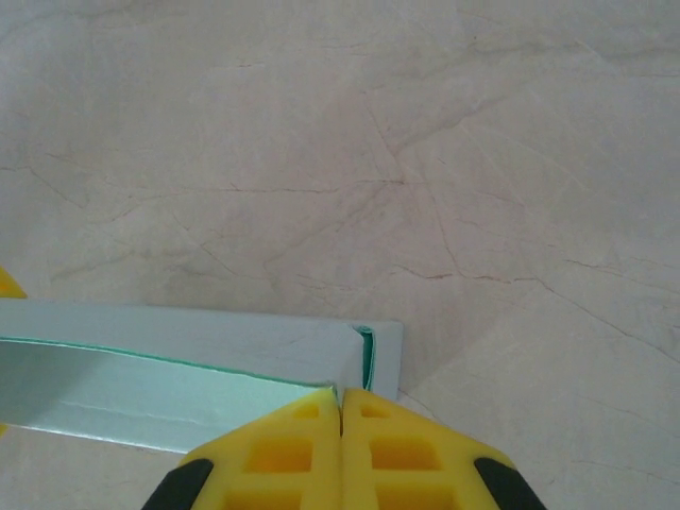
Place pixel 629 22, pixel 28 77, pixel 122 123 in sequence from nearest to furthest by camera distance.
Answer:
pixel 629 22 → pixel 122 123 → pixel 28 77

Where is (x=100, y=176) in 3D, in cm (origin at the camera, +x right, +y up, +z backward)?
(-15.6, 5.3, -27.6)

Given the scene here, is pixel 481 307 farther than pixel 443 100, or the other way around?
pixel 443 100

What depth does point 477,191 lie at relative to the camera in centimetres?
21.3

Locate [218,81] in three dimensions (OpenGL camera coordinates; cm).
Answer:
(-7.4, 11.1, -26.3)

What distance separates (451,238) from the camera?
0.698ft

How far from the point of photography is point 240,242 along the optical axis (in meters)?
0.242

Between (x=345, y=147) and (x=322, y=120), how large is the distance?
0.074ft

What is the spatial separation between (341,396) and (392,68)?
20.3 cm

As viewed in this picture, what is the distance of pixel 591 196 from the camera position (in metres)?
0.199

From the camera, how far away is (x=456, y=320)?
207 mm

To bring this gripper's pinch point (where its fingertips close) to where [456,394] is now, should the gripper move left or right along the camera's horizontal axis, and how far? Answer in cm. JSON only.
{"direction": "right", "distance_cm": 5.7}

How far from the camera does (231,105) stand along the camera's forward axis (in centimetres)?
25.8

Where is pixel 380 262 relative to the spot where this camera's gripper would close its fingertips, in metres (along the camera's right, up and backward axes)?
(0.023, 0.032, -0.127)

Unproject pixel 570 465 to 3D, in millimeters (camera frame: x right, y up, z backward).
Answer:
(105, -94, -185)

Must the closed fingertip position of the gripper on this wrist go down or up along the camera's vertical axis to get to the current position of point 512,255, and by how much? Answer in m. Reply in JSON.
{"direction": "up", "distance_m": 0.036}

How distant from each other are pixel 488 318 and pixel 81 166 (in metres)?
0.275

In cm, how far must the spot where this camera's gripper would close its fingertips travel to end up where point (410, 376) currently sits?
12.3

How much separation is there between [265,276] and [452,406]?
0.119m

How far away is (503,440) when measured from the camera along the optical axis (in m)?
0.193

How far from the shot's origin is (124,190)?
26.9 cm

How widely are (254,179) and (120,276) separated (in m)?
0.106

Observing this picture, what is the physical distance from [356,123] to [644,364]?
183 millimetres

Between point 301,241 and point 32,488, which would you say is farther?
point 32,488

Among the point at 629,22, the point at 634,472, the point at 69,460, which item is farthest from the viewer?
the point at 69,460

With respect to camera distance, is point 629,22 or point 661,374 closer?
point 661,374

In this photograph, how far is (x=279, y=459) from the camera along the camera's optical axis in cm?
7.4
